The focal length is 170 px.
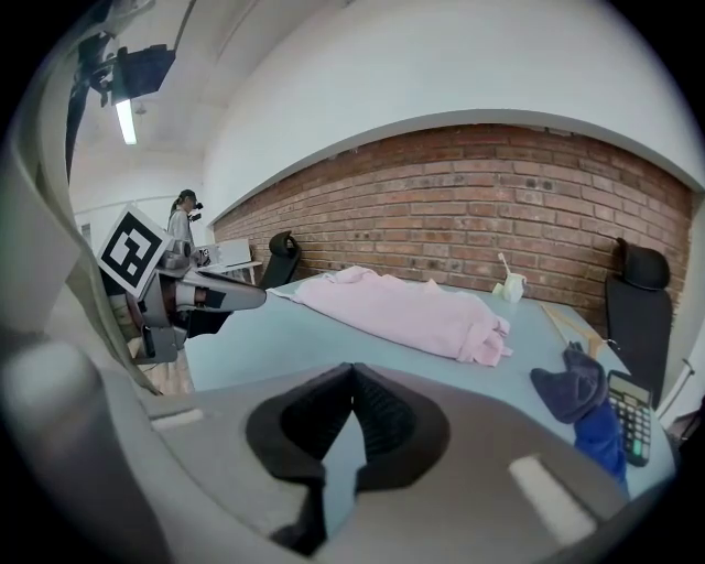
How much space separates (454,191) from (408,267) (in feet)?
1.265

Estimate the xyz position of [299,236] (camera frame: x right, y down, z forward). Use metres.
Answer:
(-0.402, -0.329, 1.155)

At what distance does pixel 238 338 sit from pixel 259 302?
0.241 m

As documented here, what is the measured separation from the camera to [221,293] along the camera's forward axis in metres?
0.152

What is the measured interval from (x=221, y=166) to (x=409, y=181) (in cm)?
248.5

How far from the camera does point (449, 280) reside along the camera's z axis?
0.658m

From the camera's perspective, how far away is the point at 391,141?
63.8 cm

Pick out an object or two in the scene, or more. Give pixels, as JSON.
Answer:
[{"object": "pink garment", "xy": [413, 311]}]

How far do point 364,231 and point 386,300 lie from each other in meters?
0.471

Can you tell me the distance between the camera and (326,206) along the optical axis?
94.9 centimetres

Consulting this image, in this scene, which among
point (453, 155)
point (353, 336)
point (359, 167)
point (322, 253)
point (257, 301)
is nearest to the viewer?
point (257, 301)

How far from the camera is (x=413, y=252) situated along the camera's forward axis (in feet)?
2.378

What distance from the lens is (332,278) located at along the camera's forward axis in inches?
25.39

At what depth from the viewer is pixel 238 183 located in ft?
4.413

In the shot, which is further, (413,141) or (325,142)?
(325,142)

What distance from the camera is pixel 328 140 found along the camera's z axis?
2.216ft

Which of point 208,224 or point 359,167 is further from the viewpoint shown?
point 208,224

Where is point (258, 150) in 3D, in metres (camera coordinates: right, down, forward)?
(-0.784, -1.071, 1.035)
